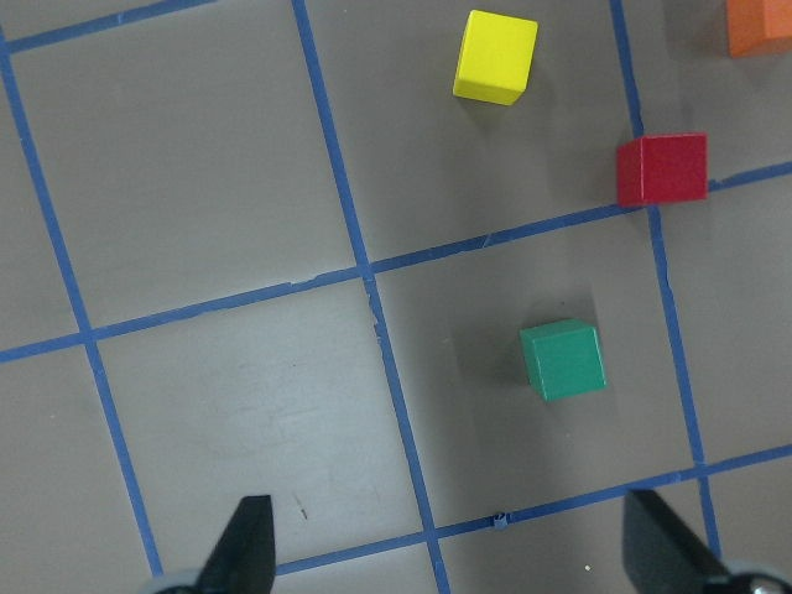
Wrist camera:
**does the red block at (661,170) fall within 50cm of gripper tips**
yes

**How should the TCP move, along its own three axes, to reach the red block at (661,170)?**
right 17.8cm, then up 12.2cm, then forward 27.9cm

